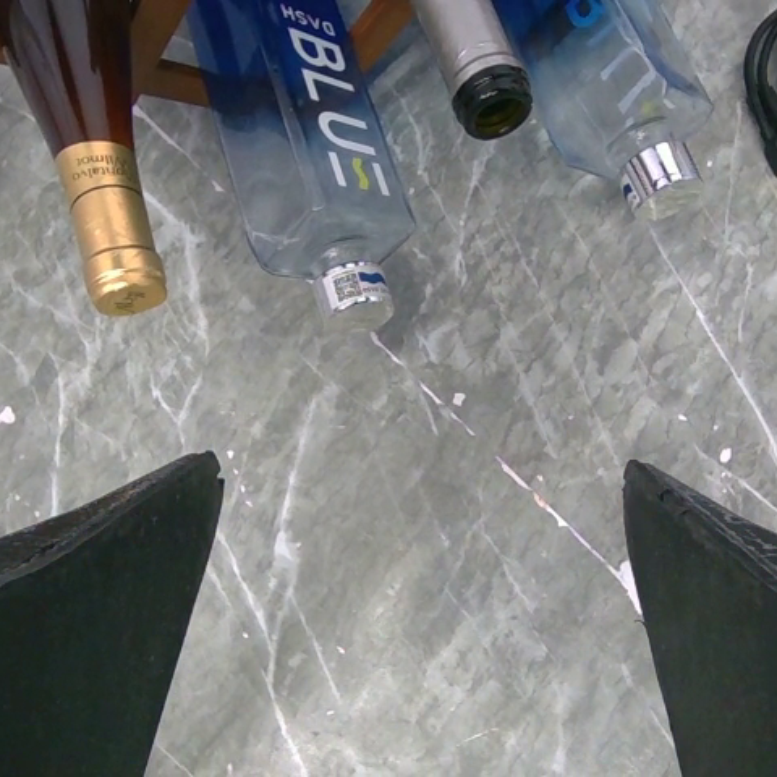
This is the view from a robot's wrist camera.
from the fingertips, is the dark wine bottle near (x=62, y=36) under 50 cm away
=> Yes
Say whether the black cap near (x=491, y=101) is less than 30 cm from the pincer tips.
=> Yes
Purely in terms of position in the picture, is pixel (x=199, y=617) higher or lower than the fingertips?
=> Lower
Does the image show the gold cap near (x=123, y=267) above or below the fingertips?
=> Above
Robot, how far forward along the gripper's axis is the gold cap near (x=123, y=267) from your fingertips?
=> Roughly 11.9 cm
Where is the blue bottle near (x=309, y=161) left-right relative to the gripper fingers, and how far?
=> 5.6 cm to the left
